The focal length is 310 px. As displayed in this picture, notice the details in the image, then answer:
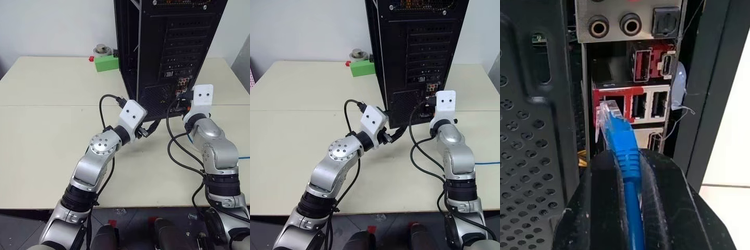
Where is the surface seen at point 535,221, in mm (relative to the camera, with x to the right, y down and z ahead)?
(-50, 54, 168)

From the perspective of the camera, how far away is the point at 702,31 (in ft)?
0.407

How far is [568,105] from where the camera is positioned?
0.128 metres

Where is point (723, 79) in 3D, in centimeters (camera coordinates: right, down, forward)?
(4.2, -2.0, 14.1)

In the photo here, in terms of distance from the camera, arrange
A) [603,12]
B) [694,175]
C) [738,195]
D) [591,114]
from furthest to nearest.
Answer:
[738,195]
[694,175]
[591,114]
[603,12]

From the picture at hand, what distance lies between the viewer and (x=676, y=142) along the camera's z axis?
15.8cm

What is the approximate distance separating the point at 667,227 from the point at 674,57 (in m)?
0.085

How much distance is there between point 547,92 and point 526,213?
0.076 m

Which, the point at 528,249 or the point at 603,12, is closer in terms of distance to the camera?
the point at 603,12

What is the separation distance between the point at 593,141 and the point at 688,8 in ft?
0.228

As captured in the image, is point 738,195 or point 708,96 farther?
point 738,195

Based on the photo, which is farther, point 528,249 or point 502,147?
point 528,249

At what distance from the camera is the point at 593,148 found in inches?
5.91

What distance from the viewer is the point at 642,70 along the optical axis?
0.132 m

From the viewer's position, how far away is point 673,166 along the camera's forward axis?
0.079 meters

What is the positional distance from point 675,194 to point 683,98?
0.080 metres

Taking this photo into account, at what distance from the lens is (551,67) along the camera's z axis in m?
0.116

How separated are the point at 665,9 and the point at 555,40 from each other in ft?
0.133

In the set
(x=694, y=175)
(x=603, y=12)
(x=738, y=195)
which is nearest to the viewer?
(x=603, y=12)

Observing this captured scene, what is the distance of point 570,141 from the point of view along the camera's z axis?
14.0 cm

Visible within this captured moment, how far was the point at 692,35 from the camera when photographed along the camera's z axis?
0.412 feet

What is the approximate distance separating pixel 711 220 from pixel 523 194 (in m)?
0.112

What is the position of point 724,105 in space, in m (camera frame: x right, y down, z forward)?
(0.046, -0.009, 0.150)
